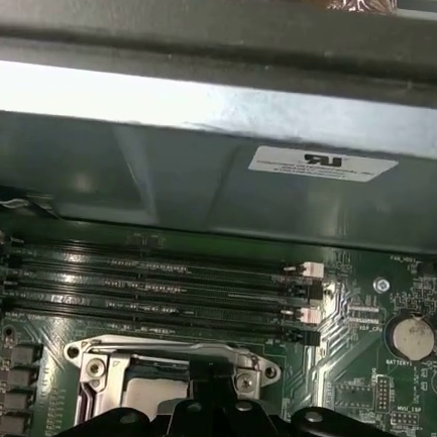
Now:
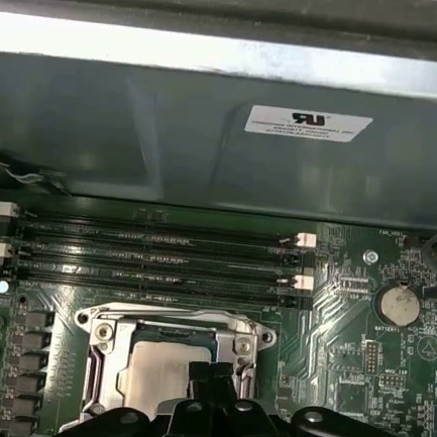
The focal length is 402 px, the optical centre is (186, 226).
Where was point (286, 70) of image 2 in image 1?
[304, 128]
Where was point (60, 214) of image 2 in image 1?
[48, 240]
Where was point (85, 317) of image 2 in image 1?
[75, 351]
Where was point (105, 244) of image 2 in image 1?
[97, 272]
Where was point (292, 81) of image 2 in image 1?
[312, 142]
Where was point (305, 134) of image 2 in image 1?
[318, 174]
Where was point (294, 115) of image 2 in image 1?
[306, 156]
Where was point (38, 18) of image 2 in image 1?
out of view
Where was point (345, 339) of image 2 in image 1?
[354, 374]
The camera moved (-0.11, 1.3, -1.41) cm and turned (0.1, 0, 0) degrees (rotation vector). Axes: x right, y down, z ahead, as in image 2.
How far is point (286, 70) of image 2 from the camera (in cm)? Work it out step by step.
In image 1: (304, 128)
Lens distortion: small
Corrected for the turn = (304, 128) rotated by (-0.1, 0, 0) degrees = (304, 129)
Parallax in y = 129 - 70 = 59 px
Pixels from centre = 129 - 226 = -97 px
Depth = (focal length * move down - pixels from centre * move ahead) / parallax = (402 * 1.3 - (-97) * (-1.41)) / 59 = (522.6 - 136.77) / 59 = 385.83 / 59 = 6.5 cm
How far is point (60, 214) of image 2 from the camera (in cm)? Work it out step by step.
In image 1: (48, 240)
Lens distortion: small
Corrected for the turn = (48, 240) rotated by (-0.1, 0, 0) degrees = (48, 241)
Parallax in y = 241 - 214 = 27 px
Pixels from centre = 241 - 226 = 15 px
Depth = (focal length * move down - pixels from centre * move ahead) / parallax = (402 * 1.3 - 15 * (-1.41)) / 27 = (522.6 - (-21.15)) / 27 = 543.75 / 27 = 20.1 cm
